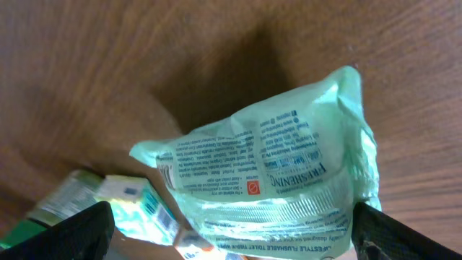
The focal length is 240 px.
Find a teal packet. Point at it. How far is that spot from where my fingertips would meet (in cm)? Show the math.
Where the fingertips would meet: at (228, 215), depth ≈ 9.5 cm
Teal packet: at (270, 172), depth ≈ 8.9 cm
Ahead = object depth - fingertip depth = 8.9 - 9.5 = -0.6 cm
Right of the fingertips ≈ 1.6 cm
Down from the fingertips ≈ -1.8 cm
Total distance = √(ahead² + right² + down²) = √((-0.6)² + 1.6² + (-1.8)²) = 2.5 cm
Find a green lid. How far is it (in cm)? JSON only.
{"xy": [26, 230], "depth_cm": 19.2}
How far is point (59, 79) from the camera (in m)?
0.165
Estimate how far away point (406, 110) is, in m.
0.095
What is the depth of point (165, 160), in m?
0.115
